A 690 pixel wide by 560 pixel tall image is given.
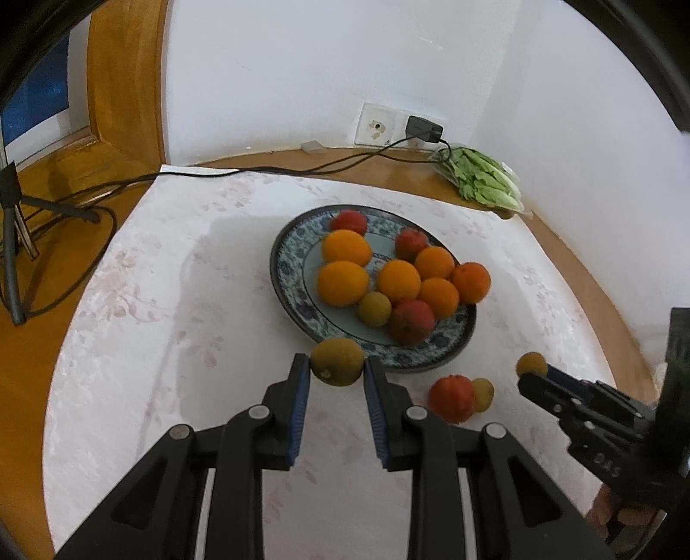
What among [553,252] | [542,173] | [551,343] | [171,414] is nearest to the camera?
[171,414]

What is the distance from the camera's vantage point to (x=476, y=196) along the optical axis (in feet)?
1.348

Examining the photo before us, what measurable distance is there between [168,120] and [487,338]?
0.448 m

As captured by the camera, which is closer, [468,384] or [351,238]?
[468,384]

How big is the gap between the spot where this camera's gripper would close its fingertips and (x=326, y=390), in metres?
0.034

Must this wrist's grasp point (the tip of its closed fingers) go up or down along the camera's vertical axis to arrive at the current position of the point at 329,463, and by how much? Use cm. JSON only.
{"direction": "down", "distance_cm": 6.0}

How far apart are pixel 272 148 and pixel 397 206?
0.221 meters

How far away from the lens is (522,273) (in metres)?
0.291

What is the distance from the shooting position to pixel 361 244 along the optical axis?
0.199 meters

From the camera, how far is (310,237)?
0.228 meters

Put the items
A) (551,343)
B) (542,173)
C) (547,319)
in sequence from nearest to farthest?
(551,343)
(547,319)
(542,173)

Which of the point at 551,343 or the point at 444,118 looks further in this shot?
the point at 444,118

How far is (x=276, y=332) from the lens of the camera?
173 mm

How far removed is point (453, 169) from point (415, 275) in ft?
1.136

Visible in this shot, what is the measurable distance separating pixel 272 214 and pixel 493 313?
0.808 ft

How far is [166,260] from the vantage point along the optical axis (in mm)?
188

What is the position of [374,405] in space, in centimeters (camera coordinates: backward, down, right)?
(-9.2, 4.2, 1.6)

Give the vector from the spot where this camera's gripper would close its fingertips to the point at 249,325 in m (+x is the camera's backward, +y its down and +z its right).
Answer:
(-0.041, -0.014, -0.057)

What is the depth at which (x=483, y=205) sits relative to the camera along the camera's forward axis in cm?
41.4

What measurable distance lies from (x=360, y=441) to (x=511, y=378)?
0.493 feet

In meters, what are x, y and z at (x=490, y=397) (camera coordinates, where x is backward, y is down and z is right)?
(-0.149, 0.071, 0.108)

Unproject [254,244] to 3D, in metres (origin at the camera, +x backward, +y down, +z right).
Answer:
(-0.221, -0.043, -0.069)

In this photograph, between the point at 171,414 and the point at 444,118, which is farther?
the point at 444,118

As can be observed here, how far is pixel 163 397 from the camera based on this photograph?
12.5 cm

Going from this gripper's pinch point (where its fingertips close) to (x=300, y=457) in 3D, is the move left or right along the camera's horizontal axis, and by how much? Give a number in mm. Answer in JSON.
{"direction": "left", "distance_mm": 18}

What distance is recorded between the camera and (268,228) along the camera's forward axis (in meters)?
0.240

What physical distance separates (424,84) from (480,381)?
551 mm
